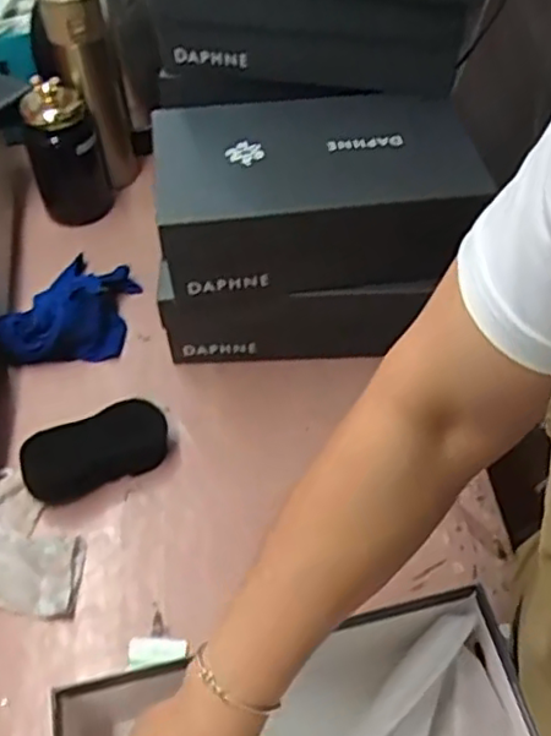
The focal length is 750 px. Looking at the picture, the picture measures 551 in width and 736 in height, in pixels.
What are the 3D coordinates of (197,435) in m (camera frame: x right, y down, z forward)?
(-0.073, 0.064, 0.720)

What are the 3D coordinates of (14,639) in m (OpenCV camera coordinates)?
(-0.209, 0.219, 0.617)

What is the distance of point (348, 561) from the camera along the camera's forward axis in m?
0.399

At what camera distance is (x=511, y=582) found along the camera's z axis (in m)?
0.602

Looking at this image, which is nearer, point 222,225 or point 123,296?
point 222,225

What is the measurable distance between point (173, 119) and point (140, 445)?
30.5cm

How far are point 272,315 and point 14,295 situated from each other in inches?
14.20

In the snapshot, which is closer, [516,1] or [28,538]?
[28,538]

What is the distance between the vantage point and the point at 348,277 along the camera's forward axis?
2.274 feet

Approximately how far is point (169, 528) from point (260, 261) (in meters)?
0.245

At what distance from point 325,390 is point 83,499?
244 millimetres

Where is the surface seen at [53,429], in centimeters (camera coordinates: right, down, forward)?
(-19.5, 5.5, 67.9)

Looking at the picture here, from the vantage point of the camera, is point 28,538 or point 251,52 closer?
point 28,538

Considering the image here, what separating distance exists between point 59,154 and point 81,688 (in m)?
0.593

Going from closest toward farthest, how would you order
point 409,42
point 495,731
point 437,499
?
point 437,499, point 495,731, point 409,42

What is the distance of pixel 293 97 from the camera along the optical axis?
74.8 cm

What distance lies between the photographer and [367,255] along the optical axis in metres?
0.677

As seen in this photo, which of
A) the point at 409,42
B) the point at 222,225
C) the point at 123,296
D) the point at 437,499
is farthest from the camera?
the point at 123,296

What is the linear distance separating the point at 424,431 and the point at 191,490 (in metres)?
0.343

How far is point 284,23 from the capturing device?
2.341ft

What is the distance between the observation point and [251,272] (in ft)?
2.216

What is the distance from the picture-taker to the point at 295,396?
0.736m

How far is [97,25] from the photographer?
0.841 metres
